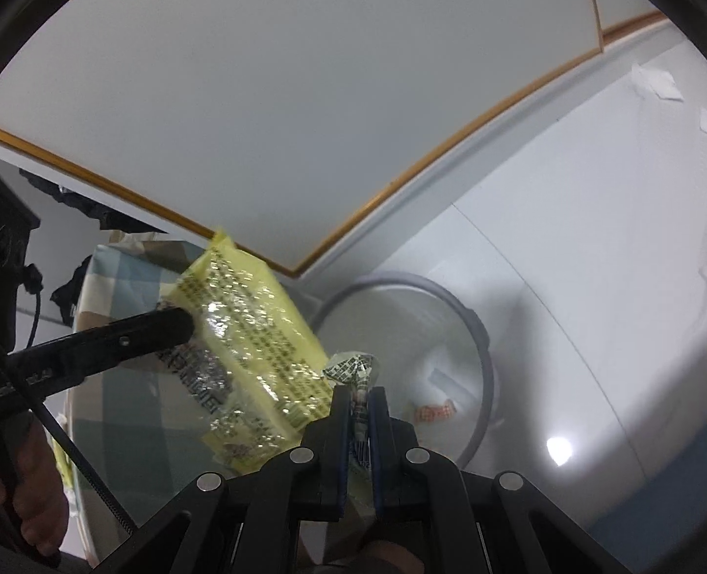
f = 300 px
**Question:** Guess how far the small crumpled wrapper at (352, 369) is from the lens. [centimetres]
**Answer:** That's 12.9 centimetres.

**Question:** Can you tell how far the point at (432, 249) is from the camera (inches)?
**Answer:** About 20.1 inches.

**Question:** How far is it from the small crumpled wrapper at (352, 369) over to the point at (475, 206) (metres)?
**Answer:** That's roughly 0.452 metres.

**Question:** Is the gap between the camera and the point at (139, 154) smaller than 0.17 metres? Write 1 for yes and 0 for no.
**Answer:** 0

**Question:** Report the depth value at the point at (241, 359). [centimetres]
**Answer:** Its depth is about 13.9 centimetres.

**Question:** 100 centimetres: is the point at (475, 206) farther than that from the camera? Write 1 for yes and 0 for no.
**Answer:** 0

